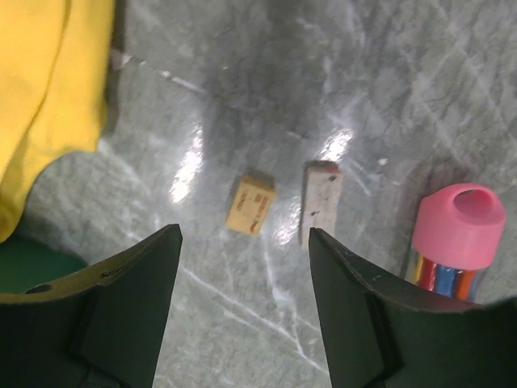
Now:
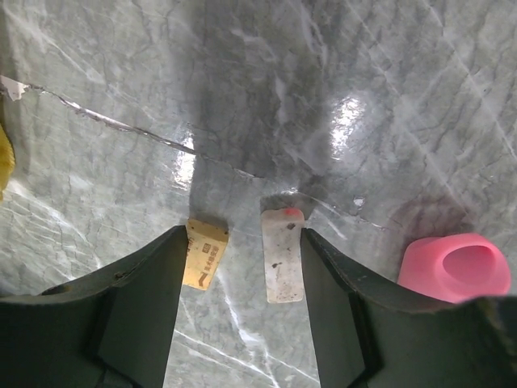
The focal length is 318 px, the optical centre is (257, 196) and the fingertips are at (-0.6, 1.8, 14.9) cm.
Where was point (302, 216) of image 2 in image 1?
[340, 171]
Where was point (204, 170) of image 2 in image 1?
[262, 131]
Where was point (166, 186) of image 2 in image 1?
[228, 145]
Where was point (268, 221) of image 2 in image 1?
[314, 172]
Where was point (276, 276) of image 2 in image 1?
[313, 224]
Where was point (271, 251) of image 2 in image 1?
[312, 200]
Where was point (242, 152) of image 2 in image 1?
[294, 116]
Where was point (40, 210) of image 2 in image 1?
[116, 167]
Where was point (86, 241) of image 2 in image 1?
[150, 196]
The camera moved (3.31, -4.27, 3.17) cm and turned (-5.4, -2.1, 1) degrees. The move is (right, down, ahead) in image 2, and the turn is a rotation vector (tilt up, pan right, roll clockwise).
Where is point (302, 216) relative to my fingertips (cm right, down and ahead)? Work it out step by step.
In image 1: (340, 171)
Lens distortion: small
With the camera's turn undone = (340, 171) rotated by (5.4, 2.1, -1) degrees = (353, 139)
Disparity in y = 139 - 216 = -77 px
Pixels from centre = 139 - 196 = -57 px
Depth = (focal length * move down - pixels from centre * move ahead) / disparity = (318 * (-4.27) - (-57) * 3.17) / (-77) = (-1357.86 - (-180.69)) / (-77) = -1177.17 / (-77) = 15.3 cm
Right of the camera = (x - centre x) * depth / focal length = (302 - 257) * 15.3 / 318 = 2.2 cm
Down from the camera = (y - centre y) * depth / focal length = (216 - 196) * 15.3 / 318 = 1.0 cm
Offset = (right, down, depth) - fingertips = (2.2, 1.0, 15.3) - (-0.6, 1.8, 14.9) = (2.8, -0.8, 0.4) cm
Between the fingers? maybe
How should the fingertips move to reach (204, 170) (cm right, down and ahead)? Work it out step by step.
In image 1: (262, 131)
Lens distortion: small
With the camera's turn undone = (262, 131) rotated by (5.4, 2.1, -1) degrees = (273, 99)
Disparity in y = 99 - 170 = -71 px
Pixels from centre = 99 - 196 = -97 px
Depth = (focal length * move down - pixels from centre * move ahead) / disparity = (318 * (-4.27) - (-97) * 3.17) / (-71) = (-1357.86 - (-307.49)) / (-71) = -1050.37 / (-71) = 14.8 cm
Right of the camera = (x - centre x) * depth / focal length = (204 - 257) * 14.8 / 318 = -2.5 cm
Down from the camera = (y - centre y) * depth / focal length = (170 - 196) * 14.8 / 318 = -1.2 cm
Offset = (right, down, depth) - fingertips = (-2.5, -1.2, 14.8) - (-0.6, 1.8, 14.9) = (-1.9, -3.0, -0.1) cm
Between the fingers? no
